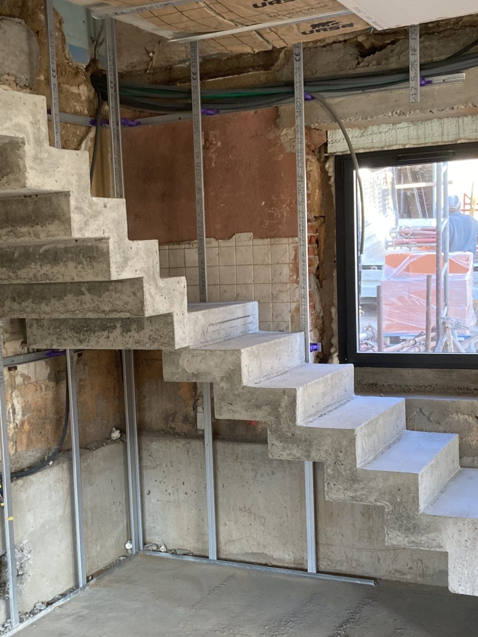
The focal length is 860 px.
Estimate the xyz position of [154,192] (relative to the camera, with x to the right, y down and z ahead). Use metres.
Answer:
(-0.52, -0.77, 5.29)

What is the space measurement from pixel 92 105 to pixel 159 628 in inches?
116

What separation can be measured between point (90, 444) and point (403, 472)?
211cm

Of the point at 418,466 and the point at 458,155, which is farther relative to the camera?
the point at 458,155

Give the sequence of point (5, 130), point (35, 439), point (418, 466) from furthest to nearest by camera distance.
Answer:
1. point (35, 439)
2. point (418, 466)
3. point (5, 130)

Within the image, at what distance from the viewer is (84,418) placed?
5.08m

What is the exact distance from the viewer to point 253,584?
4.79m

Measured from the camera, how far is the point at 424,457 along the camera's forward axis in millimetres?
4007

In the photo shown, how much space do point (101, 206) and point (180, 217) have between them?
178cm

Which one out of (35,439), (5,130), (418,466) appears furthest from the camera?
(35,439)

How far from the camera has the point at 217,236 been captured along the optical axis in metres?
5.14

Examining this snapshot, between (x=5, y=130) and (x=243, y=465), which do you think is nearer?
(x=5, y=130)

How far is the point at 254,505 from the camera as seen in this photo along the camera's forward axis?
5.05m

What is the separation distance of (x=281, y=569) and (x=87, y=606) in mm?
1154

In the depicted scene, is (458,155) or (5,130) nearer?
(5,130)

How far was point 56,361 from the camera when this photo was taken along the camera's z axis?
4.80m

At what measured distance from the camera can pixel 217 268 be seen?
203 inches

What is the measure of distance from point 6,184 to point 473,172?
2.79 metres

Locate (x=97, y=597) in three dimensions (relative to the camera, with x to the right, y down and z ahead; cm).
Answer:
(-78, 154, 463)

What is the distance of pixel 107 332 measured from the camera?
412 cm

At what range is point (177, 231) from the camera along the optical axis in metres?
5.24

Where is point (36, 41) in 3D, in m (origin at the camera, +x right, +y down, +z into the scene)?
(-1.07, -1.46, 4.57)

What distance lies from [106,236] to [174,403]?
2.02 metres
